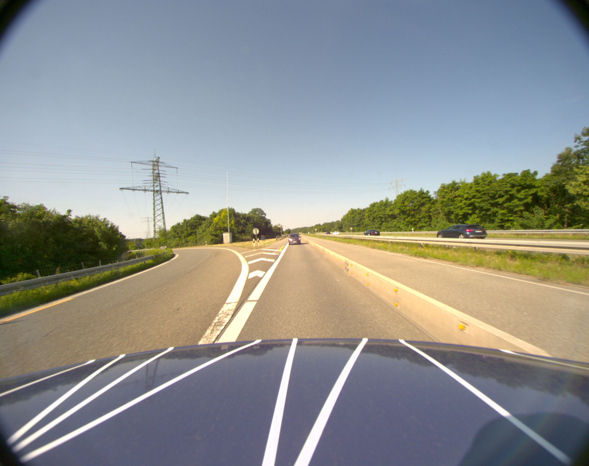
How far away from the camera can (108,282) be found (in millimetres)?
9691

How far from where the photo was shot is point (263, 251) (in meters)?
19.2

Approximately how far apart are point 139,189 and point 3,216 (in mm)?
67642

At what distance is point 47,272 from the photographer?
487 inches

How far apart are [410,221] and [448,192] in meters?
13.6

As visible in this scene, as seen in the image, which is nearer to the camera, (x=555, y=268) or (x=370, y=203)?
(x=555, y=268)

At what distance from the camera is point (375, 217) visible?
205ft

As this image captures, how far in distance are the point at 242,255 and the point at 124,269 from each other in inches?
297

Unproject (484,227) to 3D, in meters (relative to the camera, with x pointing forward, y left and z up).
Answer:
(16.09, -14.70, 0.60)

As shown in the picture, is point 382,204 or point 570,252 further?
point 382,204

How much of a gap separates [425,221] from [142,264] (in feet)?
172

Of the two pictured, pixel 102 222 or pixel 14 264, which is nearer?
pixel 14 264

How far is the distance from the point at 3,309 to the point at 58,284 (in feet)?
7.09

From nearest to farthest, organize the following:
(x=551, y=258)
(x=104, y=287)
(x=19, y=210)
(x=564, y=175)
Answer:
1. (x=551, y=258)
2. (x=104, y=287)
3. (x=19, y=210)
4. (x=564, y=175)

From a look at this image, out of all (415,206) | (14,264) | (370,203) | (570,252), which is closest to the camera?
(570,252)

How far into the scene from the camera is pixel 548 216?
978 inches

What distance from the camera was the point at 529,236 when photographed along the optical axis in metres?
18.9

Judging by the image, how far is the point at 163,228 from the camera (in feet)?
224

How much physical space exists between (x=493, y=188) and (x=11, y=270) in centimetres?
4268

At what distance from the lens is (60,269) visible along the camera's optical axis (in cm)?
1391

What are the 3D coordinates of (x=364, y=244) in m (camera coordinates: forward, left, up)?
(20.09, -6.71, -0.87)

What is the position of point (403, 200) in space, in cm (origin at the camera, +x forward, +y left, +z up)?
(4524, -2360, 765)

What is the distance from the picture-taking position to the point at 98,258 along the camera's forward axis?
1991 centimetres
